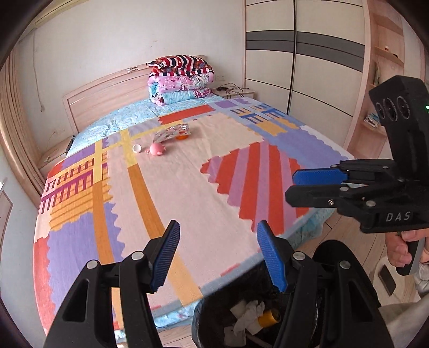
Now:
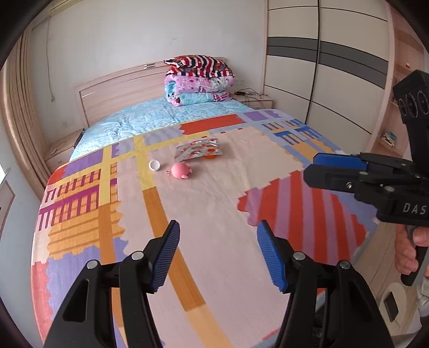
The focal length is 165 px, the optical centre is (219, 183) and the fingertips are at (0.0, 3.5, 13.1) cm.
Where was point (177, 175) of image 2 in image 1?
[154, 153]
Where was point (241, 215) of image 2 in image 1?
[203, 176]
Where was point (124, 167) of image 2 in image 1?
[113, 153]
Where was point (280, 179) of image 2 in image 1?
[240, 149]
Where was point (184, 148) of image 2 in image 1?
[160, 134]
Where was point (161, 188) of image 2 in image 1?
[142, 164]
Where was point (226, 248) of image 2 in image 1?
[189, 200]
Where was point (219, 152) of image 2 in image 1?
[188, 133]
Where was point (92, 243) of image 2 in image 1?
[87, 210]
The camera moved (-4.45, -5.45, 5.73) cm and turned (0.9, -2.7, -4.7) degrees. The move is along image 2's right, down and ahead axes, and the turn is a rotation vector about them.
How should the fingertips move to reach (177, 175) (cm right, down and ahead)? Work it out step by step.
Match in image 1: (154, 153)
Lens distortion: too large to triangulate
Estimated depth ≈ 26.6 cm
Right of the camera = (x - centre x) × depth / focal length = (177 - 219) × 26.6 / 165 = -6.8 cm
Down from the camera = (y - centre y) × depth / focal length = (175 - 183) × 26.6 / 165 = -1.3 cm
From the fingertips = (right, down, depth) - fingertips = (-6.8, -1.3, 26.6) - (0.0, 3.5, 13.1) = (-6.8, -4.8, 13.5) cm
If I closed now, would that point be between the fingertips? no
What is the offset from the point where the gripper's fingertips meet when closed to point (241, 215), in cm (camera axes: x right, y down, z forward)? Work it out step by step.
Match in image 1: (203, 176)
Lens distortion: small
Without the rotation = (203, 176) rotated by (-0.9, 2.7, 4.7) degrees = (211, 178)
Disparity in y = 178 - 215 = -37 px
Pixels from centre = 178 - 183 = -5 px
Depth = (focal length × move down - pixels from centre × move ahead) / disparity = (165 × (-5.45) - (-5) × 5.73) / (-37) = (-899.25 - (-28.65)) / (-37) = -870.6 / (-37) = 23.5 cm
Right of the camera ≈ 3.3 cm
Down from the camera ≈ 4.7 cm
From the fingertips = (right, down, depth) - fingertips = (3.3, 4.7, 23.5) - (0.0, 3.5, 13.1) = (3.3, 1.2, 10.4) cm
If I closed now, would that point be between the fingertips? no
